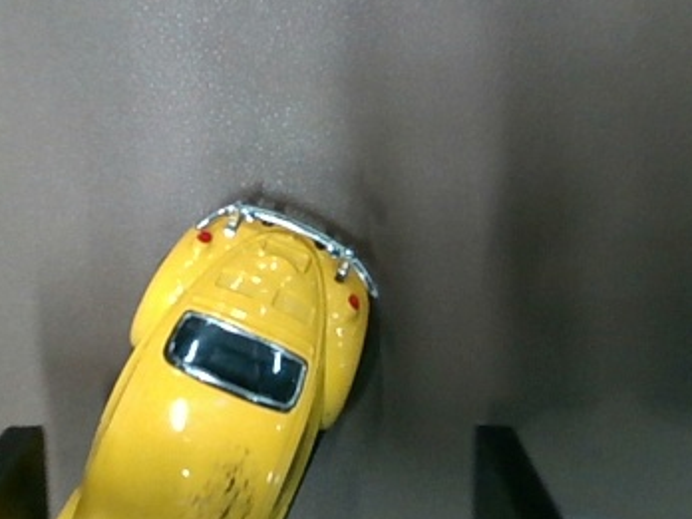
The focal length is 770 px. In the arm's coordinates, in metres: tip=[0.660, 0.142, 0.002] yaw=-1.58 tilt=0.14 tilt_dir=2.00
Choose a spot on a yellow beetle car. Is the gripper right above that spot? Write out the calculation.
Yellow beetle car: pixel (253, 315)
Spot straight below the gripper: (262, 445)
Offset right in the image ≈ 0.004 m
Offset up in the image ≈ 0.036 m
Image right, in the arm's axes = (cos(yaw), sin(yaw)) = (cos(-1.58), sin(-1.58)) = (-0.009, -1.000)
Image up, in the arm's axes = (-sin(yaw), cos(yaw)) = (1.000, -0.009)
Move = offset right · image right + offset up · image up = 0.004 · (-0.009, -1.000) + 0.036 · (1.000, -0.009) = (0.036, -0.004) m
New position = tip + move = (0.660, 0.142) + (0.036, -0.004) = (0.696, 0.138) m
Distance to move = √(0.036² + (-0.004)²) = 0.036 m
Lined up (within 0.02 m)? 0.036 ≥ 0.02, so no
